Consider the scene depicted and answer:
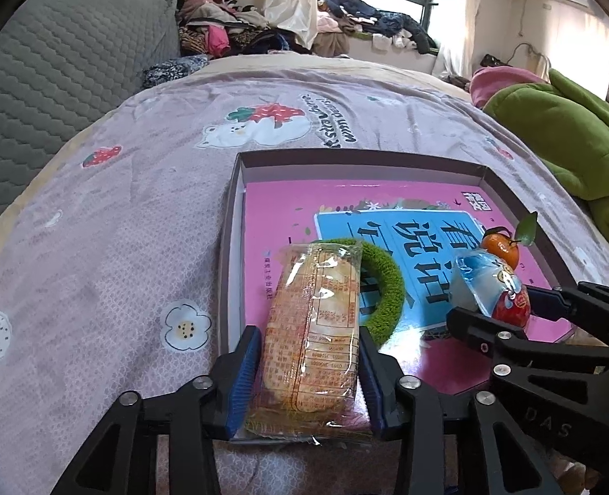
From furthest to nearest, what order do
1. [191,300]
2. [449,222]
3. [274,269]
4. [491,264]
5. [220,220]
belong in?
[449,222], [220,220], [274,269], [191,300], [491,264]

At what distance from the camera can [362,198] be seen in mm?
233

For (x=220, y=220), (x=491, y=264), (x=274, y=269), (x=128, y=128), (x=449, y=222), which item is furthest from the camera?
(x=128, y=128)

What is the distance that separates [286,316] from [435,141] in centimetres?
38.6

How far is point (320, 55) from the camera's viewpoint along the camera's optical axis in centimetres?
186.7

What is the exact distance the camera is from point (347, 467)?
9.3 cm

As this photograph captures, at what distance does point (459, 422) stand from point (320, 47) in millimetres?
2555

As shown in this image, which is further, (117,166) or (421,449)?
(117,166)

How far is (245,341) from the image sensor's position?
10.2cm

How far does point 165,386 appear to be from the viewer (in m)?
0.111

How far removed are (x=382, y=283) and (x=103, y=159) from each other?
0.390 meters

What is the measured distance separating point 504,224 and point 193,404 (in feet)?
1.030

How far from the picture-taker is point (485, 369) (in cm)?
12.6

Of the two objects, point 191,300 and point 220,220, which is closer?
point 191,300

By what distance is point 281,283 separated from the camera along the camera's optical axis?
124 millimetres

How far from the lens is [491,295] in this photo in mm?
113

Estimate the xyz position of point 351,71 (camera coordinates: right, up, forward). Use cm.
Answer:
(17.3, 67.4, 81.2)

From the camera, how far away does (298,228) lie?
0.202 metres

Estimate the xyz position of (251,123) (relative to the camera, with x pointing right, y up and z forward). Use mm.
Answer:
(-75, 175, 333)

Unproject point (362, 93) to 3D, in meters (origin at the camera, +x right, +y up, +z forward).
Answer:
(0.125, 0.342, 0.491)

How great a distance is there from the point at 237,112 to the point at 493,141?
1.588 ft

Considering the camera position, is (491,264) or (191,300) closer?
(491,264)
